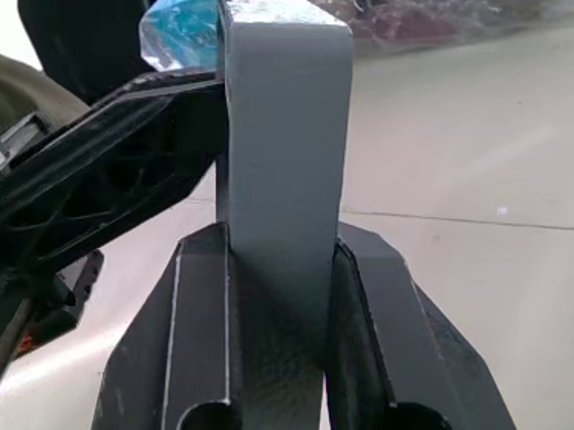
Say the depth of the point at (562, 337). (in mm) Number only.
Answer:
254
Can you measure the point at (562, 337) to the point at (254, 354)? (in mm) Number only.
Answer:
205
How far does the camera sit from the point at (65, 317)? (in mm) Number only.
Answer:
152
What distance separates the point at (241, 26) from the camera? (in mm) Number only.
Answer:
79
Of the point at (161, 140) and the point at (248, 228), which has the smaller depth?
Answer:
point at (248, 228)
